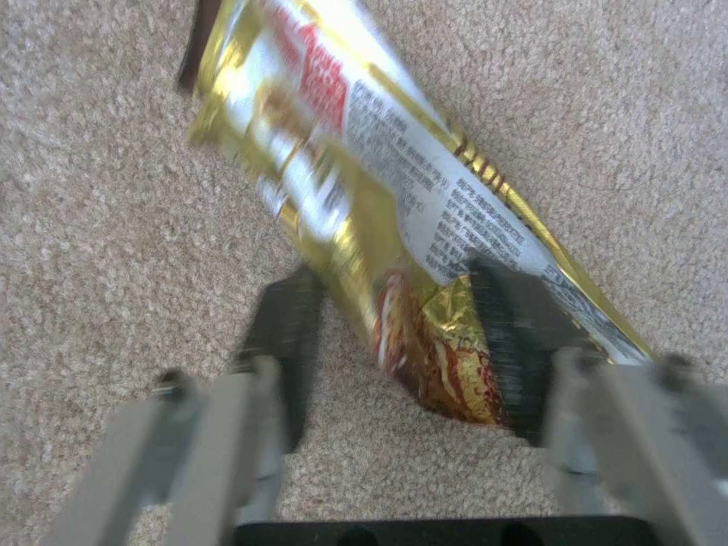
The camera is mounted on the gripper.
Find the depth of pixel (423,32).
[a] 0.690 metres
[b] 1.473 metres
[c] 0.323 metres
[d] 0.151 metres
[d]

